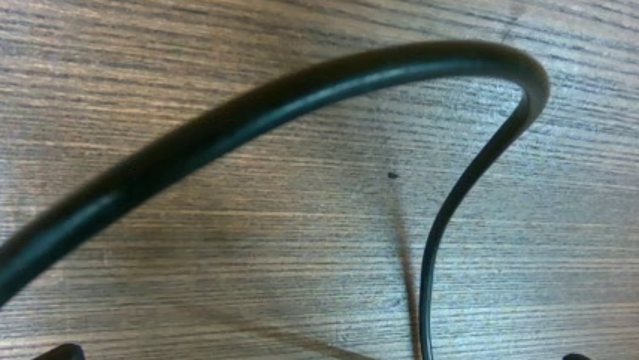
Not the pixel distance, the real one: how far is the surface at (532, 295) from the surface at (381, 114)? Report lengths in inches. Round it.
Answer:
4 in.
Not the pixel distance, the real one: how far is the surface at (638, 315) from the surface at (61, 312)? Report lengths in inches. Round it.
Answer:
8 in.
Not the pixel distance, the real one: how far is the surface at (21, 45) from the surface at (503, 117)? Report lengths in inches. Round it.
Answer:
5 in.
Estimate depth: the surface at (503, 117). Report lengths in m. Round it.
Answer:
0.14 m.
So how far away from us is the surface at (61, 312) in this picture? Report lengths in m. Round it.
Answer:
0.11 m.
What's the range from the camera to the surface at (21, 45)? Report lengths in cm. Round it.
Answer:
9 cm.
